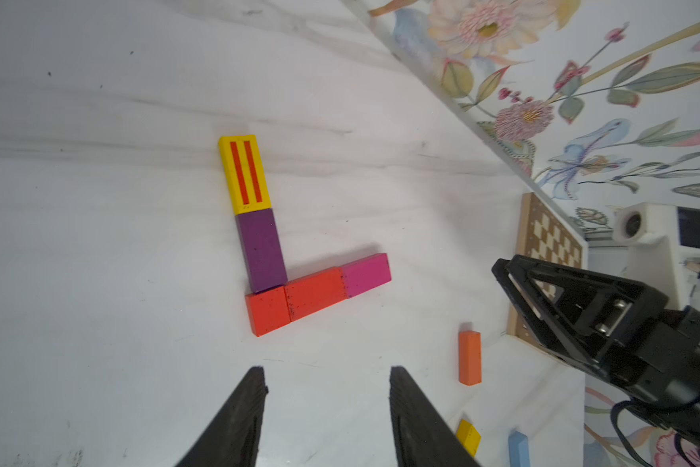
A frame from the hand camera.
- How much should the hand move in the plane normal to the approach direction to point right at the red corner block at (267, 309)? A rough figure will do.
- left by 48mm; down by 59mm
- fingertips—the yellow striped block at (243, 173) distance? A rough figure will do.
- 164mm
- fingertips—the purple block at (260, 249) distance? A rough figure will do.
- 135mm
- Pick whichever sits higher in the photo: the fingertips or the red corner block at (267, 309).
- the red corner block at (267, 309)
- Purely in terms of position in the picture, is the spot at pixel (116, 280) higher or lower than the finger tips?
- higher
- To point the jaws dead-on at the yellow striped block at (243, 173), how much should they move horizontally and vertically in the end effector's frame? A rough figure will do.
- left by 67mm; up by 31mm
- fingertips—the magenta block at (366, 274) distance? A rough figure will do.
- 175mm
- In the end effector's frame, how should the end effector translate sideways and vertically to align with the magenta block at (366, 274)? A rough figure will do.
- right by 37mm; down by 67mm
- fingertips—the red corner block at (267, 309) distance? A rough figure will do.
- 127mm
